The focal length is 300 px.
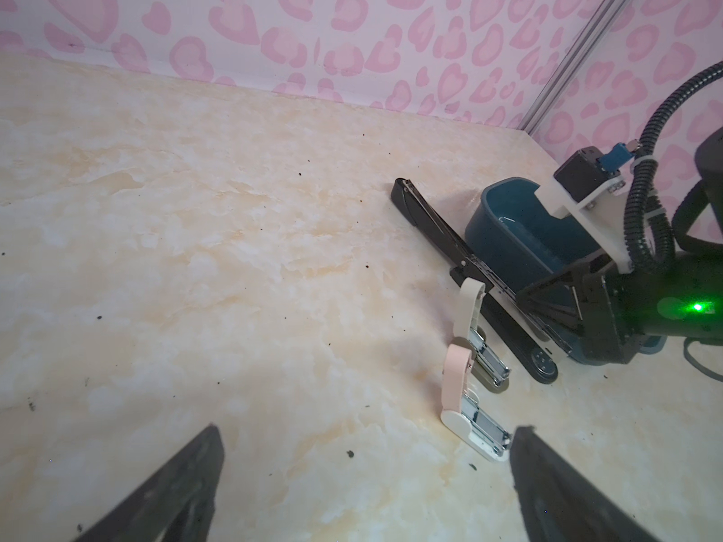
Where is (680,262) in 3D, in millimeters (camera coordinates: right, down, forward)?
(213, -5, 201)

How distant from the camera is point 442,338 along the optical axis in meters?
0.312

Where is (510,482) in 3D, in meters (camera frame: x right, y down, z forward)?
(0.122, 0.163, 0.248)

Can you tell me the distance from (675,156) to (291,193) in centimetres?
74.3

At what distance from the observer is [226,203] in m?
0.329

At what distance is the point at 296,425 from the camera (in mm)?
225

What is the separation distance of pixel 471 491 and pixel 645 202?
23.2cm

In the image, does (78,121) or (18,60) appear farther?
(18,60)

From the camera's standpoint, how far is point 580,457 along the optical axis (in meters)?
0.281

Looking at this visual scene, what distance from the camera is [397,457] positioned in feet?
0.765

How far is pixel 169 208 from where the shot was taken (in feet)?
0.994

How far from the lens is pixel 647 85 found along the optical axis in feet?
2.009

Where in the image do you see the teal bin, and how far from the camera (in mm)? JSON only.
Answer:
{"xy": [499, 249], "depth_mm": 360}

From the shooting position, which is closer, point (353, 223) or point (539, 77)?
point (353, 223)

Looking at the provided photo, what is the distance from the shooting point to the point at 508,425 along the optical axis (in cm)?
27.7

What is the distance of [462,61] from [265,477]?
73.2cm

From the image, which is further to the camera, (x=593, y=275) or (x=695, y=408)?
(x=695, y=408)

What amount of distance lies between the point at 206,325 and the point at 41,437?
0.345 feet
